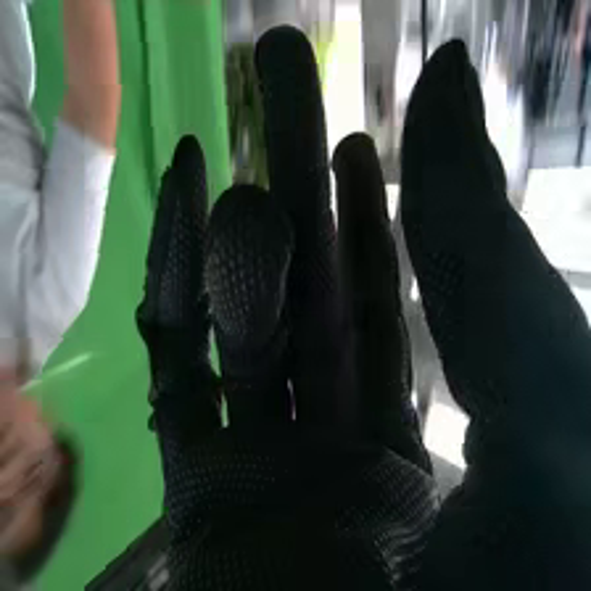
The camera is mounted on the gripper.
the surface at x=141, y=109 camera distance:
1165 mm.
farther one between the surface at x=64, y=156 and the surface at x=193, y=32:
The surface at x=193, y=32.
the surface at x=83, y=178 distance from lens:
586 mm.
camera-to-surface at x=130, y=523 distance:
1203 mm.
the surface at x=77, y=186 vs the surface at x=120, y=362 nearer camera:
The surface at x=77, y=186.
